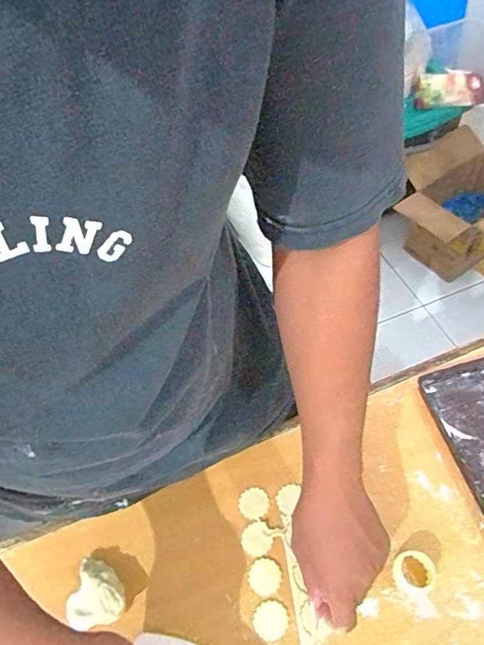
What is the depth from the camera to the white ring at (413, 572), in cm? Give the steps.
Opposite edges: (414, 550), (414, 596)
Real size across the view ≈ 4.6 cm
Size in the image = 596 - 550 = 46 px
Focal length ≈ 470 px
Distance from the camera = focal length × real size / size in the image = 470 × 4.6 / 46 = 47.0 cm
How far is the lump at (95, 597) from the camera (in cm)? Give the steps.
Opposite edges: (90, 555), (90, 629)
Real size across the view ≈ 7.6 cm
Size in the image = 629 - 555 = 74 px
Distance from the camera = focal length × real size / size in the image = 470 × 7.6 / 74 = 48.3 cm
